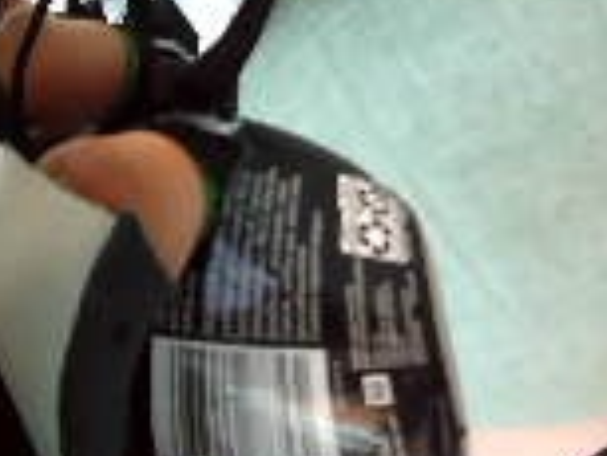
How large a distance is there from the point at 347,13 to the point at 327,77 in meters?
0.031

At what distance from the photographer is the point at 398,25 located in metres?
0.114

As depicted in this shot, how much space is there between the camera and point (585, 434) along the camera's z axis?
19.3 centimetres

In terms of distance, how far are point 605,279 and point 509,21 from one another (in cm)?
13.7

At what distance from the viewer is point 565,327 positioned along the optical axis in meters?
0.139

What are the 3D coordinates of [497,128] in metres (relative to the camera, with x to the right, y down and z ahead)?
(0.076, -0.040, 0.110)

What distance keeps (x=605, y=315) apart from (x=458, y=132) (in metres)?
0.135

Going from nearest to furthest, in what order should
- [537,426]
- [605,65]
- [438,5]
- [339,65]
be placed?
[605,65] → [438,5] → [339,65] → [537,426]

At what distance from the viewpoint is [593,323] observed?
12.8 cm

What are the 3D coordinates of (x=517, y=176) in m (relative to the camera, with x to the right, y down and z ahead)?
(0.089, -0.021, 0.114)

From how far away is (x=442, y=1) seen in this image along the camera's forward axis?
9.9cm

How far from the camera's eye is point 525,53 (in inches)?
3.48

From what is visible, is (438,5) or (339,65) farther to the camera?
(339,65)

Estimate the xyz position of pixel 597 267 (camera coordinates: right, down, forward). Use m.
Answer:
(0.136, 0.027, 0.111)

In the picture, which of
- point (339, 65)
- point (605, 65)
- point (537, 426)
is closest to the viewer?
point (605, 65)

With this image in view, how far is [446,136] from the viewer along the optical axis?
0.125 meters

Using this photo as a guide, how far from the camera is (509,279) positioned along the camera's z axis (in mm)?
143

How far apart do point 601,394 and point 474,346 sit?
4.68 inches

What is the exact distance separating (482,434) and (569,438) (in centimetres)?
8.8

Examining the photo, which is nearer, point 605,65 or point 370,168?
point 605,65

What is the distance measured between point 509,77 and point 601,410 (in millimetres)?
277

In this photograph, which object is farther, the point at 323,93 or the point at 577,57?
the point at 323,93

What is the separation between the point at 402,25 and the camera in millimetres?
113
